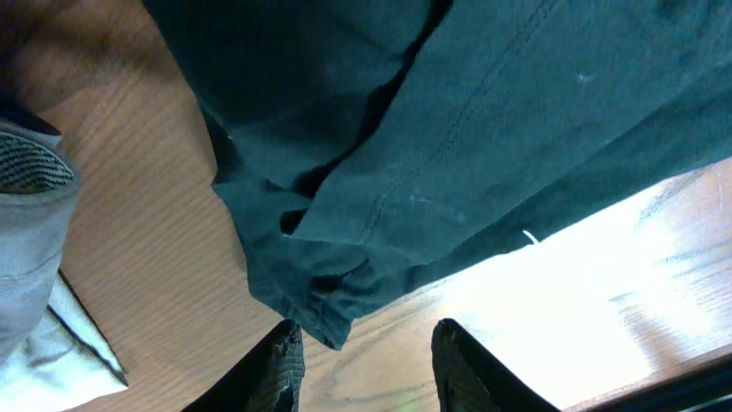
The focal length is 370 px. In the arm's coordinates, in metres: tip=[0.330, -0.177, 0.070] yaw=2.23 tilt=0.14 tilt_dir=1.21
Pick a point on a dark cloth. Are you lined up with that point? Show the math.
Dark cloth: at (432, 126)
Going straight down, the gripper lands at: (355, 214)
Gap right in the image ≈ 0.026 m
Gap up in the image ≈ 0.035 m
Image right, in the arm's axes = (cos(yaw), sin(yaw)) = (cos(2.23), sin(2.23)) = (-0.612, 0.790)
Image up, in the arm's axes = (-sin(yaw), cos(yaw)) = (-0.790, -0.612)
Move = gap right × image right + gap up × image up = 0.026 × (-0.612, 0.790) + 0.035 × (-0.790, -0.612) = (-0.044, -0.001) m
New position = tip + move = (0.330, -0.177) + (-0.044, -0.001) = (0.286, -0.178) m
Distance to move = √((-0.044)² + (-0.001)²) = 0.044 m
Lined up (within 0.02 m)? 0.044 ≥ 0.02, so no
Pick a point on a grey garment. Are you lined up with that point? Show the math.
Grey garment: at (39, 176)
Going straight down, the gripper lands at: (355, 214)
Gap right in the image ≈ -0.082 m
Gap up in the image ≈ 0.034 m
Image right, in the arm's axes = (cos(yaw), sin(yaw)) = (cos(2.23), sin(2.23)) = (-0.612, 0.790)
Image up, in the arm's axes = (-sin(yaw), cos(yaw)) = (-0.790, -0.612)
Move = gap right × image right + gap up × image up = -0.082 × (-0.612, 0.790) + 0.034 × (-0.790, -0.612) = (0.023, -0.086) m
New position = tip + move = (0.330, -0.177) + (0.023, -0.086) = (0.353, -0.263) m
Distance to move = √(0.023² + (-0.086)²) = 0.089 m
Lined up (within 0.02 m)? 0.089 ≥ 0.02, so no
